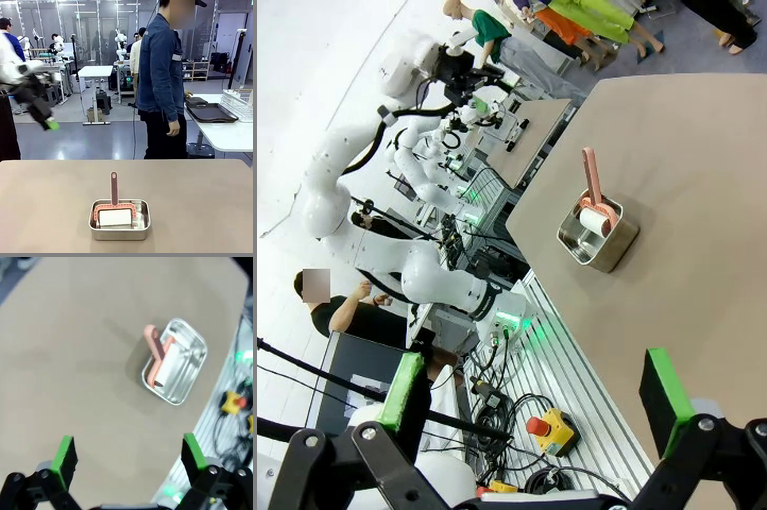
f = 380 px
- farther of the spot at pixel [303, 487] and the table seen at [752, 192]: the table seen at [752, 192]
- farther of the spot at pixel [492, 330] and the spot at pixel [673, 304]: the spot at pixel [492, 330]
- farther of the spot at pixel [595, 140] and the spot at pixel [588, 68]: the spot at pixel [588, 68]
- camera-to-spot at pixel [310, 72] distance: 373.2 cm
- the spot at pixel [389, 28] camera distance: 367.0 cm
